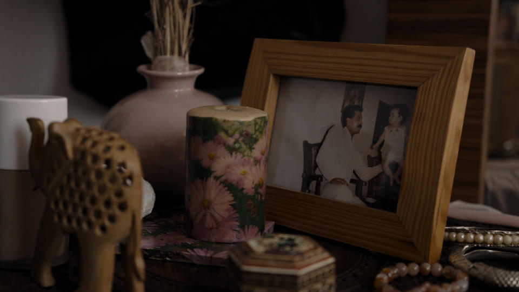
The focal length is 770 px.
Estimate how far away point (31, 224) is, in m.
0.63
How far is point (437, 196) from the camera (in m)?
0.64
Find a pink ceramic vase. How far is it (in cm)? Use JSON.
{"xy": [160, 126], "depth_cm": 77.3}
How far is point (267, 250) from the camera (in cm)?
56.0
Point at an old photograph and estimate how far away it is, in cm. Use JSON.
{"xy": [341, 139], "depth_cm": 70.9}
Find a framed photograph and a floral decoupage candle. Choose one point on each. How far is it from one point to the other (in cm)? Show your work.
Framed photograph: pixel (361, 139), depth: about 69.6 cm
Floral decoupage candle: pixel (226, 172), depth: about 66.6 cm
Gap in the image plane: about 12.5 cm
Depth gap = 69.6 - 66.6 = 3.0 cm
Total distance = sqrt(gap in the image plane^2 + depth gap^2) = sqrt(12.5^2 + 3.0^2) = 12.9 cm
